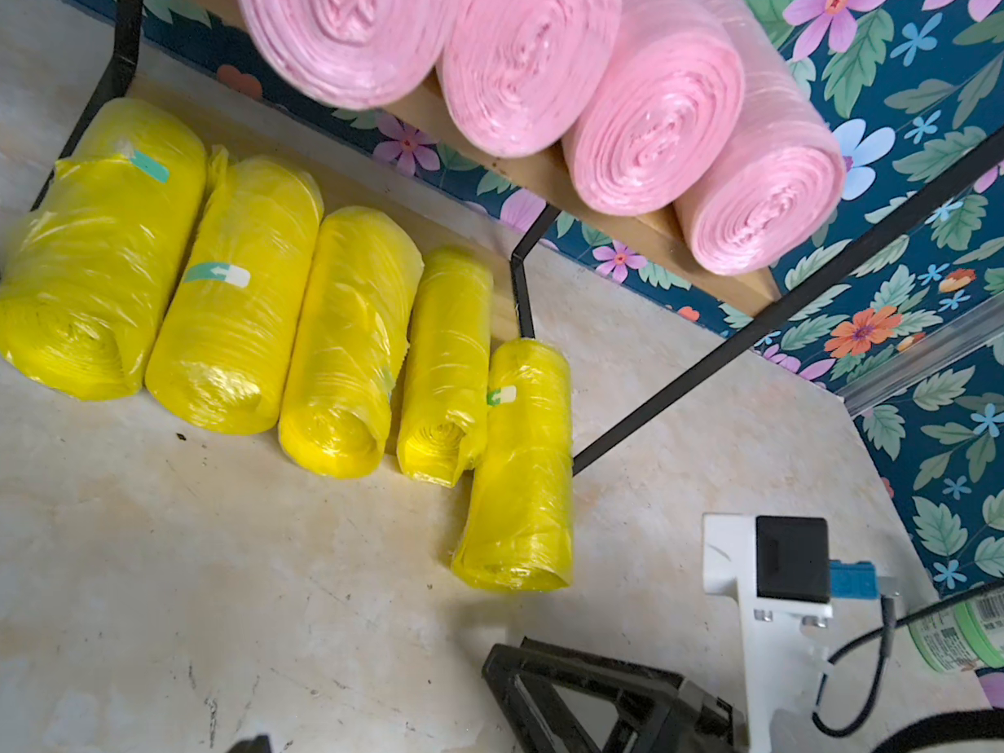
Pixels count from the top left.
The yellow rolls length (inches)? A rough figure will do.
About 5 inches
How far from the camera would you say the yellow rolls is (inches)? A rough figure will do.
About 9 inches
